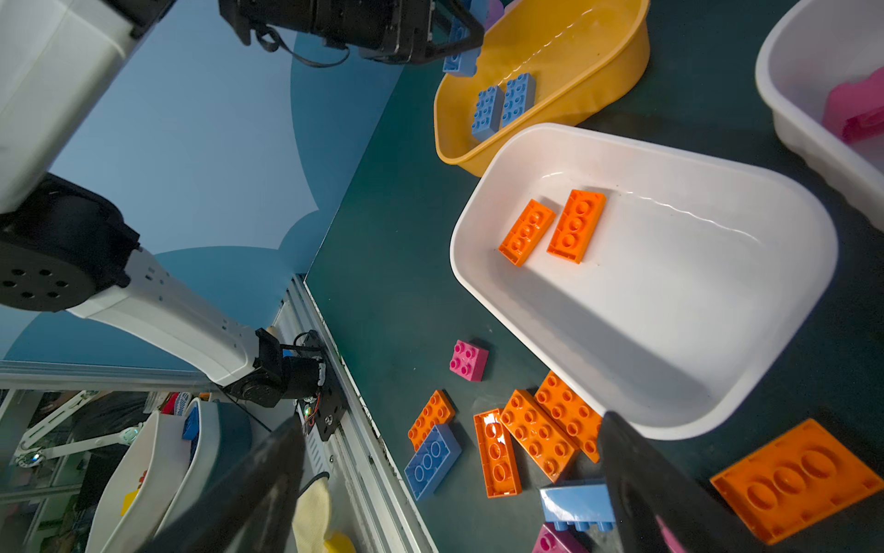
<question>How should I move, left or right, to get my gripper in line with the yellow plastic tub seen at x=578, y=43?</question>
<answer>right</answer>
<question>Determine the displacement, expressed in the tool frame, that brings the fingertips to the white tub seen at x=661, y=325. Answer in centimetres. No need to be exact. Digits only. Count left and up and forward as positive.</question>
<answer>-17, -7, 13</answer>
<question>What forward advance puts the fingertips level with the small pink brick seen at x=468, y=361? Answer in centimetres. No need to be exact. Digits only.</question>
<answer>19</answer>
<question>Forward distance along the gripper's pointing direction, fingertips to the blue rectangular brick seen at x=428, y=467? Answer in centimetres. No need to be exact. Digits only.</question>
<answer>13</answer>
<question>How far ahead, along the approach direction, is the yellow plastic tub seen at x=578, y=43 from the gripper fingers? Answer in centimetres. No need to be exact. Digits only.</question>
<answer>37</answer>
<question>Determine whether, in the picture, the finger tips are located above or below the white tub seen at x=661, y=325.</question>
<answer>below</answer>
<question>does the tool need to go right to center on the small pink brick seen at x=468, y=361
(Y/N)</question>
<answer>Y</answer>
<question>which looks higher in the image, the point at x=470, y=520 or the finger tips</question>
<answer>the finger tips</answer>
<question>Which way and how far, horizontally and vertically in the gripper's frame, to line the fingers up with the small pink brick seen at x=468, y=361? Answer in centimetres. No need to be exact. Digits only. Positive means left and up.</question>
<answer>-3, -16</answer>
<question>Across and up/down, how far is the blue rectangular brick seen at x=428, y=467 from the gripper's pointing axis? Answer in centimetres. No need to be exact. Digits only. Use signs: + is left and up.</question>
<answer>1, -24</answer>
